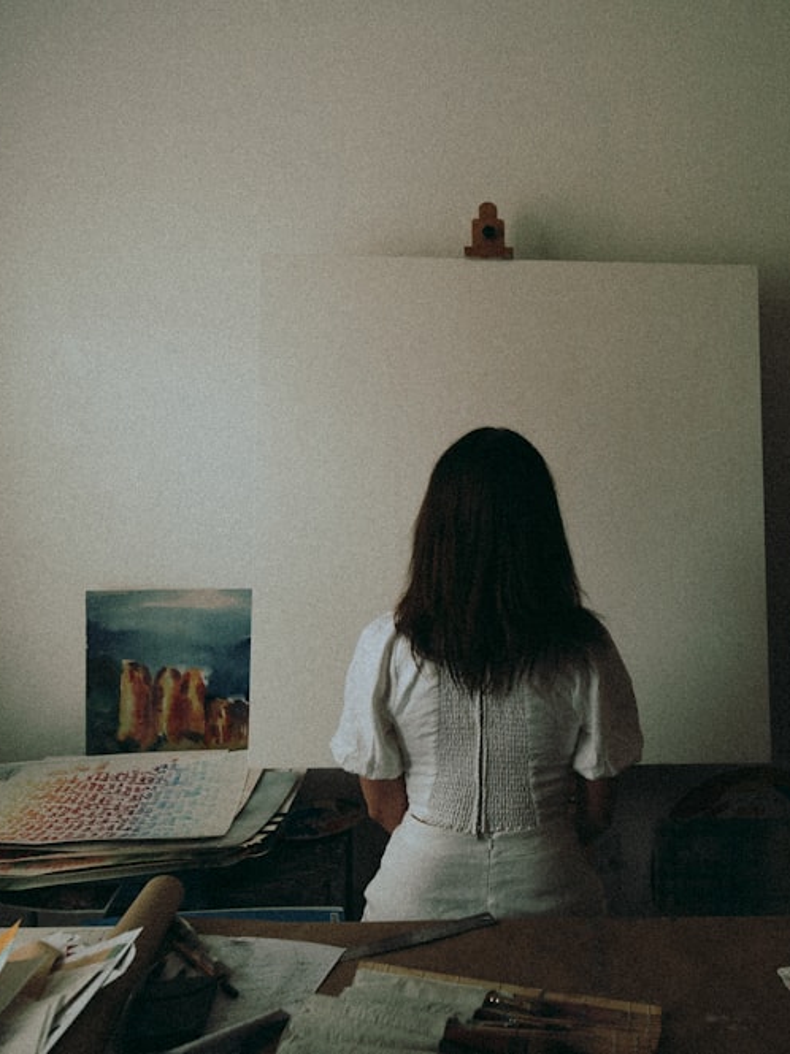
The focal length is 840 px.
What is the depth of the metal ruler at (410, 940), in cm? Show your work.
Opposite edges: (341, 957), (496, 918)
Physical span across the line of sight ≈ 19.0 cm
Apparent span = √((496 − 341)² + (957 − 918)²) = 160 px
Depth = focal length × physical span ÷ apparent span = 840 × 19.0 ÷ 160 = 99.8 cm
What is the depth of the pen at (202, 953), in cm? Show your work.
Opposite edges: (171, 923), (237, 997)
Physical span across the line of sight ≈ 11.1 cm
Apparent span = √((237 − 171)² + (997 − 923)²) = 99 px
Depth = focal length × physical span ÷ apparent span = 840 × 11.1 ÷ 99 = 94.2 cm
